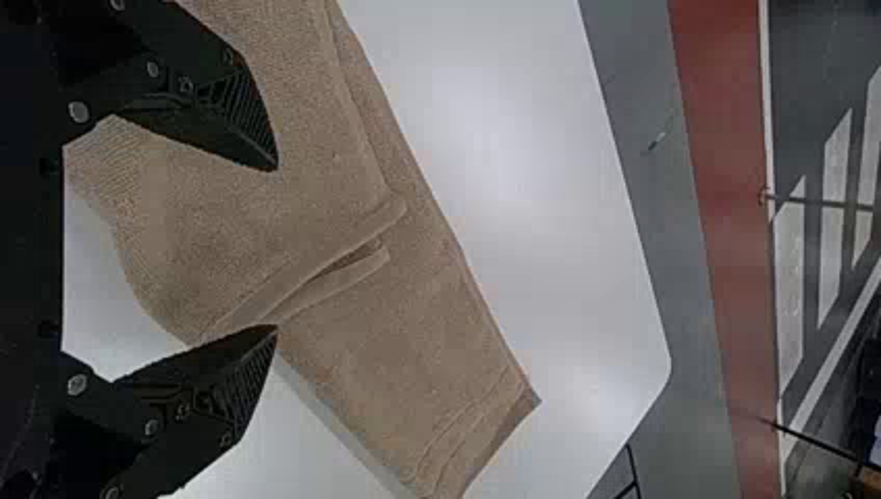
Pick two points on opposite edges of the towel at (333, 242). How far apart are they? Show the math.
True size ≈ 20.6 cm
Edge pixels: (164, 328), (430, 194)
Size in pixels = √((430 - 164)² + (328 - 194)²) = 298 px
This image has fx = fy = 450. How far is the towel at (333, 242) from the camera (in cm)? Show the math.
Depth = focal length × true size / size in pixels = 450 × 20.6 / 298 = 31.1 cm
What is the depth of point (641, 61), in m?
1.835
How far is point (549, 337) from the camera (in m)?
0.507
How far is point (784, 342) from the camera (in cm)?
357.0
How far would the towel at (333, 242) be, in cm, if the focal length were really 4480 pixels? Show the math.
Depth = focal length × true size / size in pixels = 4480 × 20.6 / 298 = 309.7 cm
